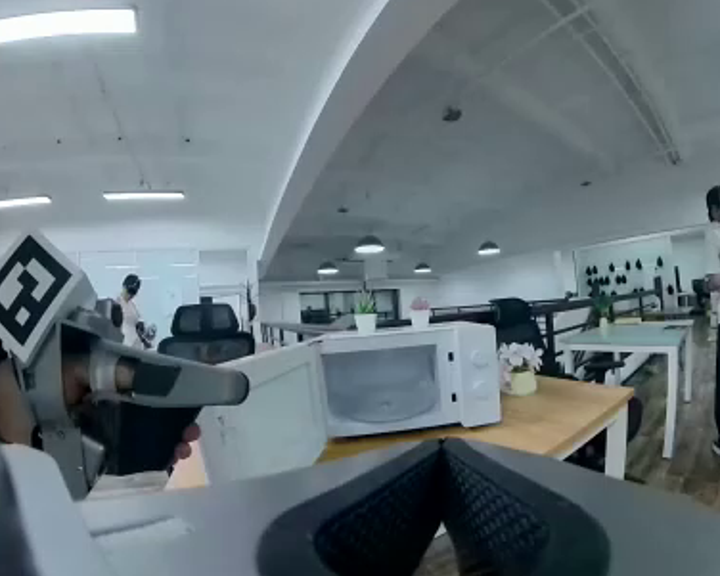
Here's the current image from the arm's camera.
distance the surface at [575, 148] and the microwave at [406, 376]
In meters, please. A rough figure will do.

4.2 metres or so.

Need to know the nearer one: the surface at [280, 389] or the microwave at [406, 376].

Closer: the surface at [280, 389]

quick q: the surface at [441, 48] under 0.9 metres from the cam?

No

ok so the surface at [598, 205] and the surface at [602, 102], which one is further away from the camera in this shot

That's the surface at [598, 205].

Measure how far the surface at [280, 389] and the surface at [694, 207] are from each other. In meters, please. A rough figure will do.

That's roughly 5.6 metres.

